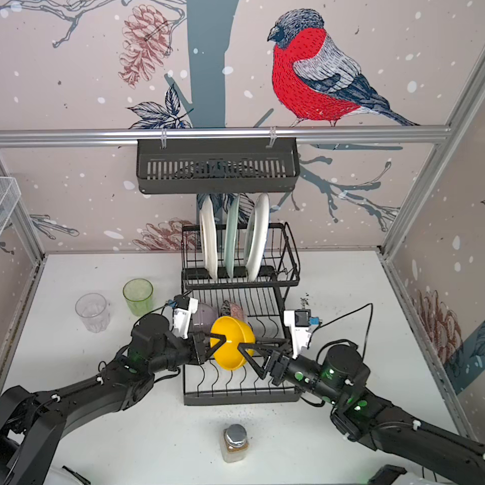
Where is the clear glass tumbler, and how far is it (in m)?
(92, 308), 1.049 m
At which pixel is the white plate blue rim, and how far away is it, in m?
(257, 241), 0.770 m
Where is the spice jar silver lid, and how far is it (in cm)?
(235, 445), 73.4 cm
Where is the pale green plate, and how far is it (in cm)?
(232, 226), 77.7 cm
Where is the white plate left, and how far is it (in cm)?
(206, 217), 78.7 cm
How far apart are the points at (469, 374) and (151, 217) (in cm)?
97.0
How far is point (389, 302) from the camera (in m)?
1.100
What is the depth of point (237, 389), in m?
0.904
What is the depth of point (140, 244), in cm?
126.5
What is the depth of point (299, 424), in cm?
86.9
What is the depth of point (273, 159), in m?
0.960
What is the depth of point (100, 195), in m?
1.104
